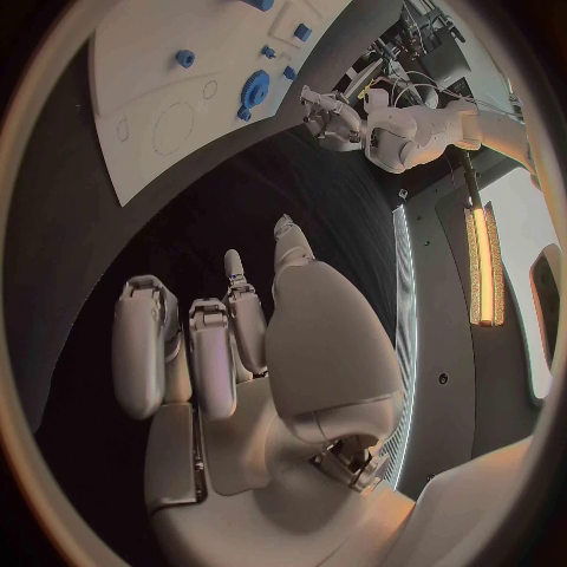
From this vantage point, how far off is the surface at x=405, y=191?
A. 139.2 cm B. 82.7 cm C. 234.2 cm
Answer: C
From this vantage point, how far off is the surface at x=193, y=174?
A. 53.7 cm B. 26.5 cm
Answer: B
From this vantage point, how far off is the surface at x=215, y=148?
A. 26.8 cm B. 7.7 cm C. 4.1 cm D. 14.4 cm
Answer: A
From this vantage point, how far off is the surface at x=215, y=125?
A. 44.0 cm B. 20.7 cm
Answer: B
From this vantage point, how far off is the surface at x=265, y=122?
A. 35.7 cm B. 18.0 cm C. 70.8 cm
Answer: A
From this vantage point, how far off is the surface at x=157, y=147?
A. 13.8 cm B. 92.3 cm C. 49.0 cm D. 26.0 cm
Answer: A
